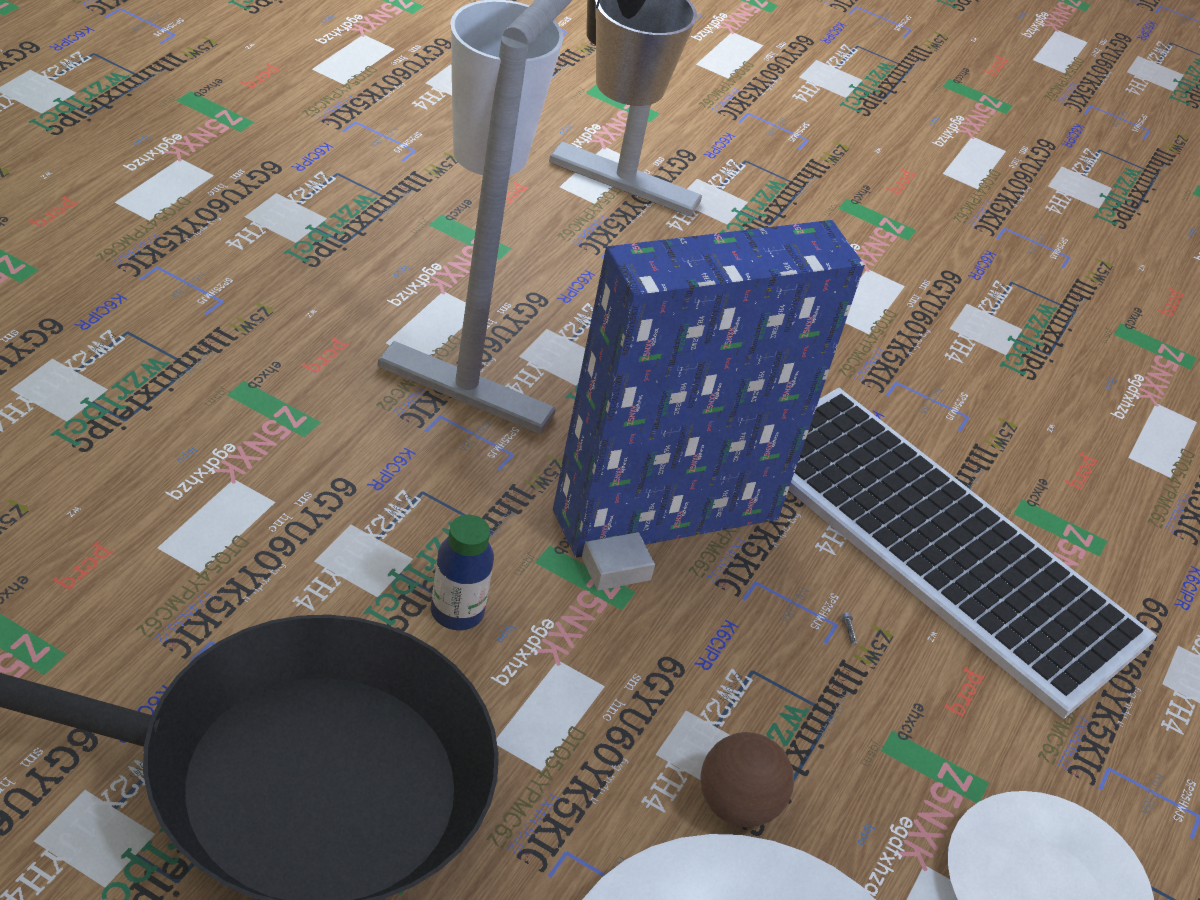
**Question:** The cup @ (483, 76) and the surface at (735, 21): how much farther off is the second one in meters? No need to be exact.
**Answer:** 0.8 meters

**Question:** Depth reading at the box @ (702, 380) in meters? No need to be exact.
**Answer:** 1.3 meters

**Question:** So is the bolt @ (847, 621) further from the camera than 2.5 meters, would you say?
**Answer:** no

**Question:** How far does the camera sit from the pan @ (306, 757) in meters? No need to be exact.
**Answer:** 1.2 meters

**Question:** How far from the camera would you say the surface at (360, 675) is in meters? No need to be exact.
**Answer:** 1.3 meters

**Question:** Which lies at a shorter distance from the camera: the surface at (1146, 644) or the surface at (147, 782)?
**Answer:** the surface at (147, 782)

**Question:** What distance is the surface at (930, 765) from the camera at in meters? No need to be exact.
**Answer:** 1.3 meters

